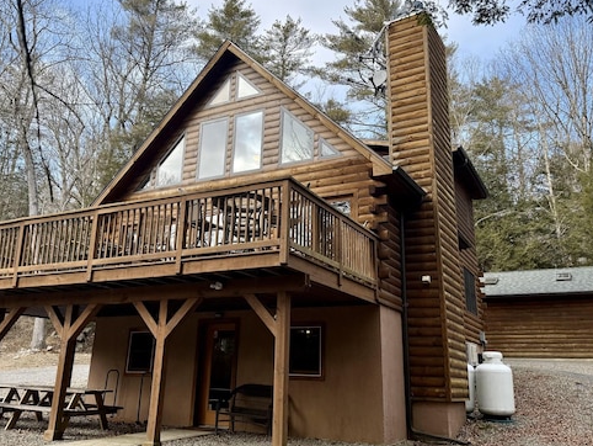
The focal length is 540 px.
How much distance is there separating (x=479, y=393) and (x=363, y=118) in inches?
664

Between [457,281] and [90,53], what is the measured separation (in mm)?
18102

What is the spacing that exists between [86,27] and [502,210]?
21261 millimetres

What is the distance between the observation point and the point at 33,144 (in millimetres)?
22368

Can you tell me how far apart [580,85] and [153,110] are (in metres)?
21.3

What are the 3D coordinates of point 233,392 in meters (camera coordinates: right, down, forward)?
(-1.08, 2.88, 9.34)

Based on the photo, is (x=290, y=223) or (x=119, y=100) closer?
(x=290, y=223)

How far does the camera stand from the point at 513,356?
800 inches

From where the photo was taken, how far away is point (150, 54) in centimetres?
2322

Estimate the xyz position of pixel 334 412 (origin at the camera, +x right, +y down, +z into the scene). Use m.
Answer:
(0.60, 3.04, 8.86)

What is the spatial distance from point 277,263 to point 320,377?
135 inches

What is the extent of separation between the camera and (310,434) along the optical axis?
8982 mm

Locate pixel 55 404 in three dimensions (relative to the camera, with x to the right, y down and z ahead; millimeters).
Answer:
(-3685, 2772, 8370)

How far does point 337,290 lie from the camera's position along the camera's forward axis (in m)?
7.62

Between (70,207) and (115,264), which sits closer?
(115,264)

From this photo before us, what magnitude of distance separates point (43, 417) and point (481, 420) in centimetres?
868

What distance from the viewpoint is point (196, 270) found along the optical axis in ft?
23.3

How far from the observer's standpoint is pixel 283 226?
6.50 m

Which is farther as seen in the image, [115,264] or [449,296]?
[449,296]

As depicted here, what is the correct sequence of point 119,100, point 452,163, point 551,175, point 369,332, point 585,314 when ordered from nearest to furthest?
point 369,332
point 452,163
point 585,314
point 119,100
point 551,175

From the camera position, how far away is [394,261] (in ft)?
31.9

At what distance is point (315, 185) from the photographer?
32.8ft

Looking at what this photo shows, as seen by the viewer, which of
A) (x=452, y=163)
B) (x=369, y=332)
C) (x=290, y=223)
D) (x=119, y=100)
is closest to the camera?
(x=290, y=223)
